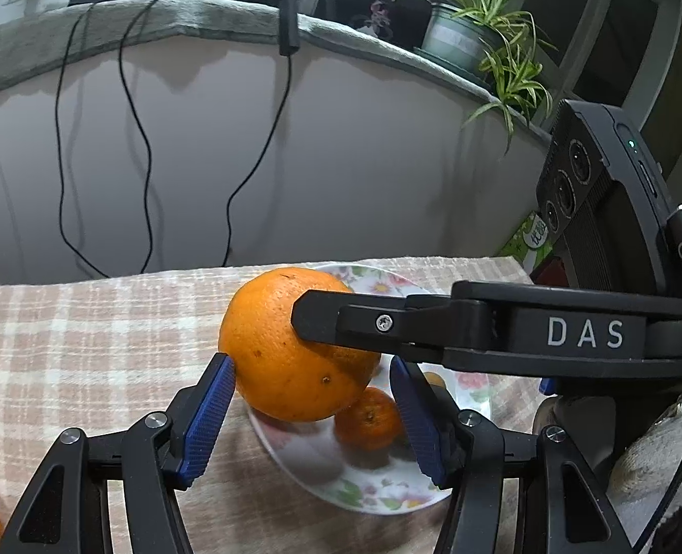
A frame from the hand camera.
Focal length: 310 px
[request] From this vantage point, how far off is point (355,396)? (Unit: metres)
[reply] about 0.123 metres
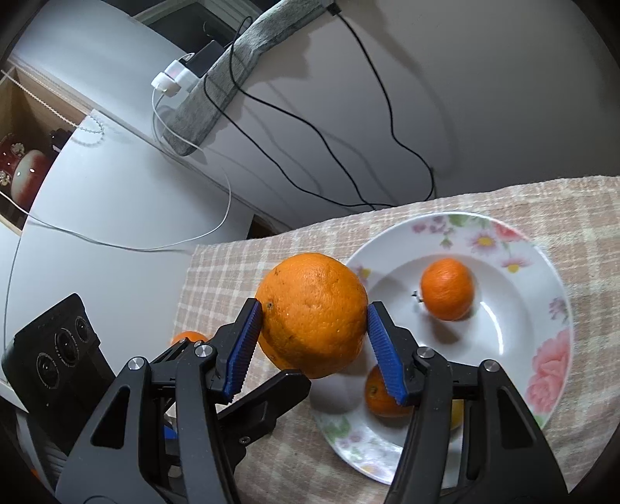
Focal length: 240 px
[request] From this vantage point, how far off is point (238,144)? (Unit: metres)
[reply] about 0.399 metres
